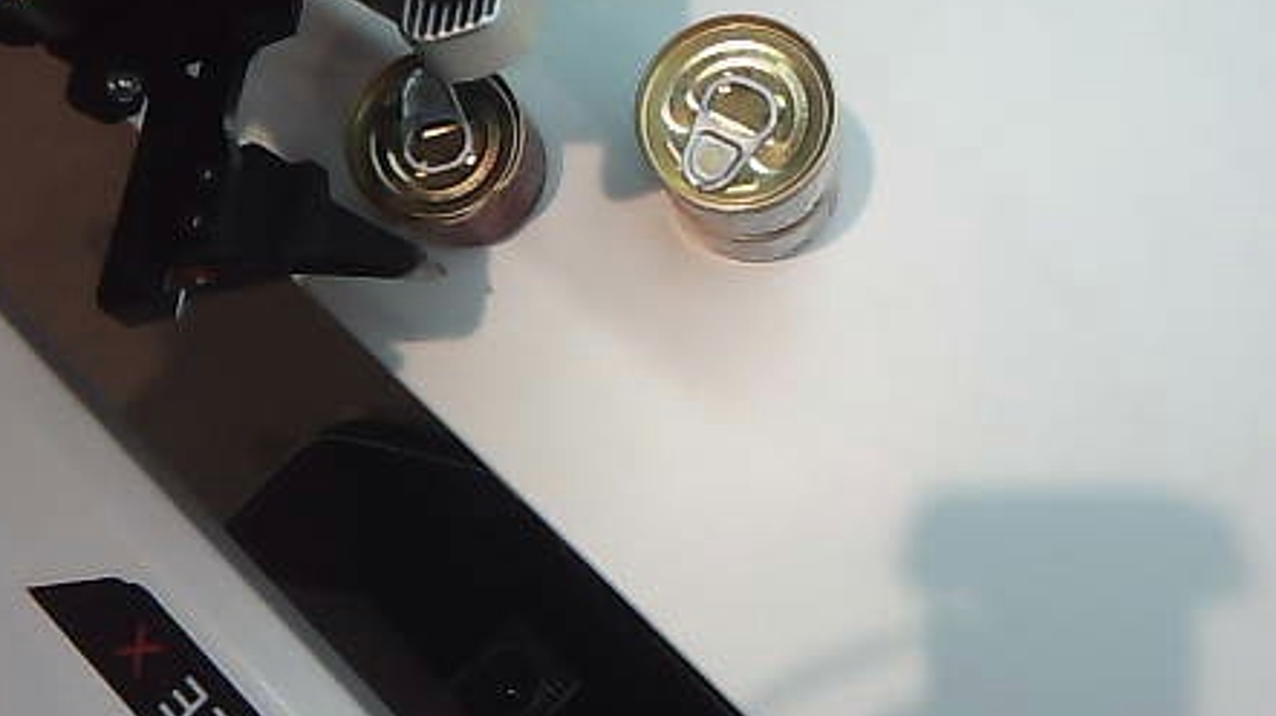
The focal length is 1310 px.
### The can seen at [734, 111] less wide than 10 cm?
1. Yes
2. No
1. Yes

